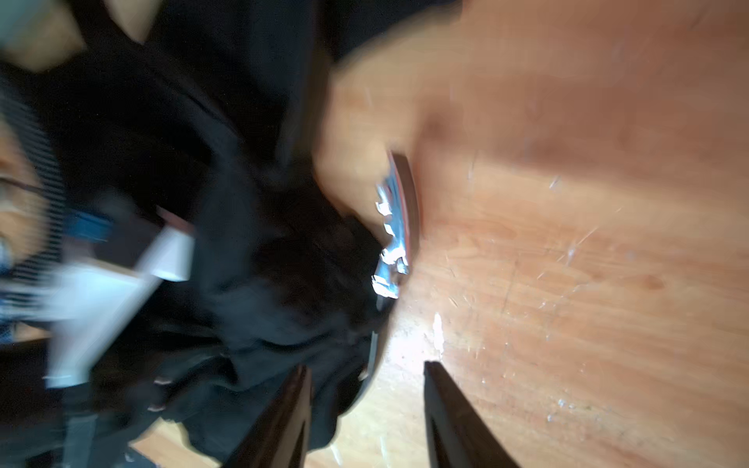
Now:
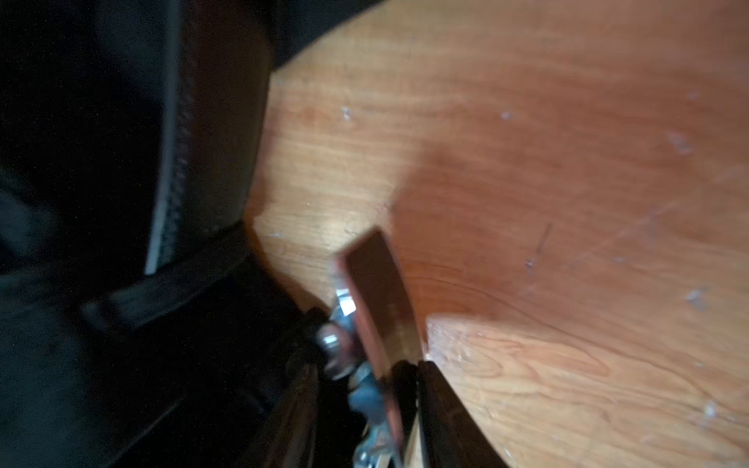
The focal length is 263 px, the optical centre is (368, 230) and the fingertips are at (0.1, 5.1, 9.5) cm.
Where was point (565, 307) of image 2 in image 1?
[488, 199]
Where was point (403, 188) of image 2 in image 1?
[410, 136]
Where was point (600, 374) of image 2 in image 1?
[510, 238]
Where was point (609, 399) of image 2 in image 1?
[517, 253]
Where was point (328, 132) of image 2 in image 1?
[360, 111]
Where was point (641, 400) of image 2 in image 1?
[533, 251]
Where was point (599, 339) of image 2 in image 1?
[507, 216]
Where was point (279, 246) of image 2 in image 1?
[330, 178]
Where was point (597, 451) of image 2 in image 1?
[514, 288]
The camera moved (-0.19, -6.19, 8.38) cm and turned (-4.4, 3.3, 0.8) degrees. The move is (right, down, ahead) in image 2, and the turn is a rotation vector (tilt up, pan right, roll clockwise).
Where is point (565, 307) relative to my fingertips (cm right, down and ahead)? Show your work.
Same point in image 1: (488, 199)
Lens distortion: small
Corrected for the turn = (488, 199) rotated by (4.4, -3.3, -0.8) degrees = (471, 178)
Shift in y = 178 − 307 = -129 px
Pixels from centre = 178 − 230 = -52 px
Depth = (focal length × move down − pixels from centre × move ahead) / shift = (263 × (-6.19) − (-52) × 8.38) / (-129) = (-1627.97 − (-435.76)) / (-129) = -1192.21 / (-129) = 9.2 cm
Right of the camera ≈ 6.9 cm
Down from the camera ≈ 2.5 cm
Offset = (right, down, depth) − fingertips = (6.9, 2.5, 9.2) − (0.1, 5.1, 9.5) = (6.8, -2.6, -0.3) cm
If I closed now, would that point be between the fingertips? no
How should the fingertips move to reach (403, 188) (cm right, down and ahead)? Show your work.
Same point in image 1: (410, 136)
Lens distortion: small, but non-square pixels can throw off triangulation
Estimated depth ≈ 10.4 cm
Right of the camera = (x − centre x) × depth / focal length = (403 − 368) × 10.4 / 263 = 1.4 cm
Down from the camera = (y − centre y) × depth / focal length = (188 − 230) × 10.4 / 263 = -1.7 cm
Offset = (right, down, depth) − fingertips = (1.4, -1.7, 10.4) − (0.1, 5.1, 9.5) = (1.3, -6.8, 0.9) cm
If I closed now, would that point be between the fingertips? no
